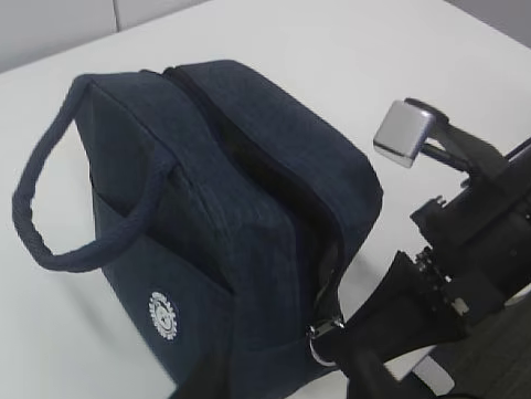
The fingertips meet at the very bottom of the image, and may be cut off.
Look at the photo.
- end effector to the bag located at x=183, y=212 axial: 18.6 cm
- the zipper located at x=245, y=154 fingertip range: 21.1 cm
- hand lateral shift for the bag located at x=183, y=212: Left 5.6 cm
